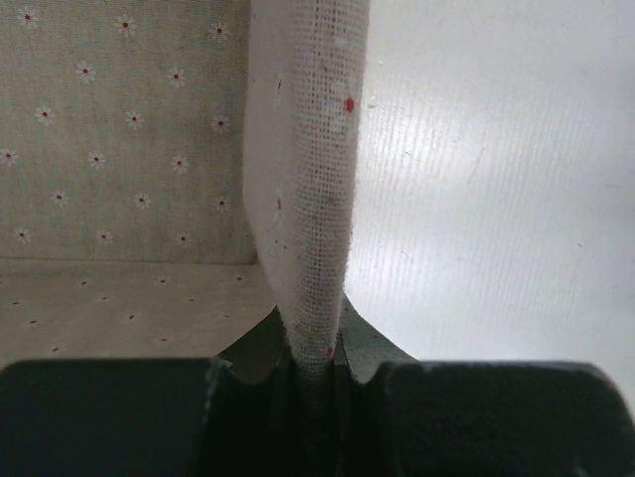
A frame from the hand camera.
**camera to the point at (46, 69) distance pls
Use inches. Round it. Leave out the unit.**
8

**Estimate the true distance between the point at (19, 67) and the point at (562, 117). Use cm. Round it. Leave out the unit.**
30

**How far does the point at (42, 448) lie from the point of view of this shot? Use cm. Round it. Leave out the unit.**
3

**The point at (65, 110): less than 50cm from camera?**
yes

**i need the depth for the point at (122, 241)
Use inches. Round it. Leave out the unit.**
9

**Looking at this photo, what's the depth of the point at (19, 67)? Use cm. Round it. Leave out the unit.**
20

